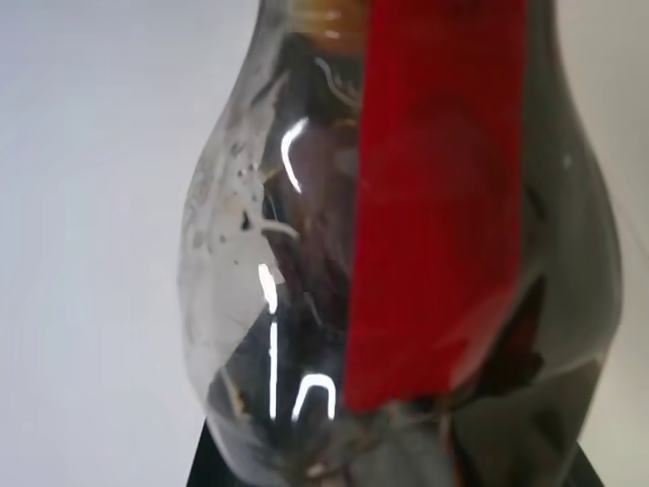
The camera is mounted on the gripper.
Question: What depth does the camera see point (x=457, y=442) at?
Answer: About 6.2 cm.

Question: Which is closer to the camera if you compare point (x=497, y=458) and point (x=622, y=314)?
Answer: Point (x=497, y=458).

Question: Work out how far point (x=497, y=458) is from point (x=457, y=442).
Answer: About 1.0 cm.

